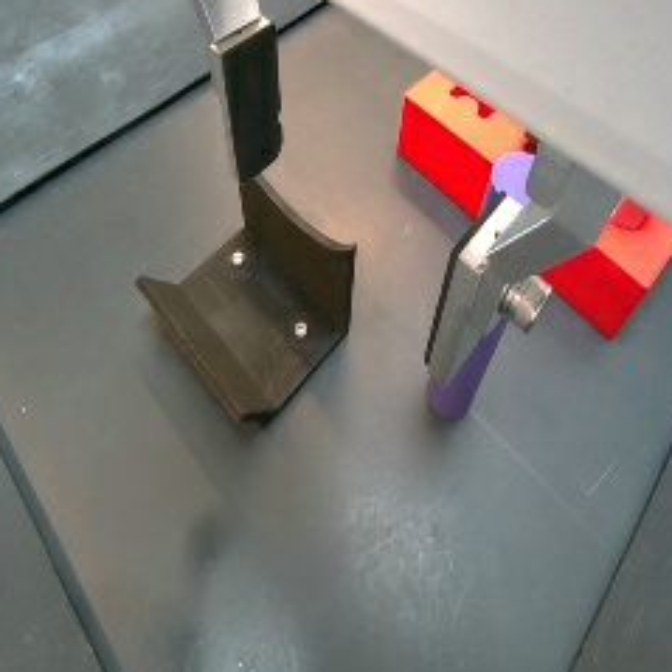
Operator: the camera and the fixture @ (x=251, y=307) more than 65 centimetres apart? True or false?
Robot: False
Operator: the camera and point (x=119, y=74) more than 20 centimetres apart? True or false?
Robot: True
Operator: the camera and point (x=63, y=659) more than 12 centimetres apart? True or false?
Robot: True
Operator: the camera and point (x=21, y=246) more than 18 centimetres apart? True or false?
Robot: True
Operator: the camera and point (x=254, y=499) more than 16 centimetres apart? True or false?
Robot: True
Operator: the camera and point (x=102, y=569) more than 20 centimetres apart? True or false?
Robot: True
